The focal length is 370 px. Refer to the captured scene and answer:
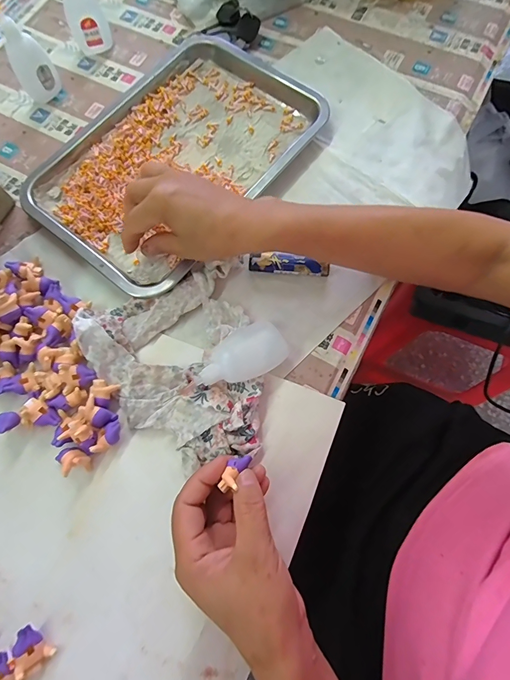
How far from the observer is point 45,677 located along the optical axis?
27.5 centimetres

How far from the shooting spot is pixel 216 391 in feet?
1.062

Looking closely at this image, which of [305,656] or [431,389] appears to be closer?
[305,656]

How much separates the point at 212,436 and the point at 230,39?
481 millimetres

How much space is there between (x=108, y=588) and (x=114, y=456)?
101 mm

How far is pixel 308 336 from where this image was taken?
1.162 ft

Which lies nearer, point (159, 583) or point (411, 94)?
point (159, 583)

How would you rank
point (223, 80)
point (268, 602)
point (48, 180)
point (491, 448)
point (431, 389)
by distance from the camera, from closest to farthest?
point (268, 602)
point (491, 448)
point (48, 180)
point (223, 80)
point (431, 389)

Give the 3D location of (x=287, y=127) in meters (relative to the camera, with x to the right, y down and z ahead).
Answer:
(0.038, -0.244, 0.425)

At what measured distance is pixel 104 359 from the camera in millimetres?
338

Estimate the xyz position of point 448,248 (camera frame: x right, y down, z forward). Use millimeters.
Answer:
(158, -75, 303)

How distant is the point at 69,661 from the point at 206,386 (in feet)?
0.749

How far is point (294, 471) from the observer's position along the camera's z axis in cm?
32.4

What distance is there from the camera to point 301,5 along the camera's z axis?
1.619ft

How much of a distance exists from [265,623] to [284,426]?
143 mm

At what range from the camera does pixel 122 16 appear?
0.497 metres

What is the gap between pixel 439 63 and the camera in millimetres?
453

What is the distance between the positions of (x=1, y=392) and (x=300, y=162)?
377 millimetres

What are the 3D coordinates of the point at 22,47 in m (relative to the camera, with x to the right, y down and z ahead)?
(-0.254, -0.319, 0.404)

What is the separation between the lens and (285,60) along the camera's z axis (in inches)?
18.12

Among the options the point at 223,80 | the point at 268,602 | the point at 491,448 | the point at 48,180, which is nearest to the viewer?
the point at 268,602

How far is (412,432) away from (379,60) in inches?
17.66

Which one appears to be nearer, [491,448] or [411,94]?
[491,448]
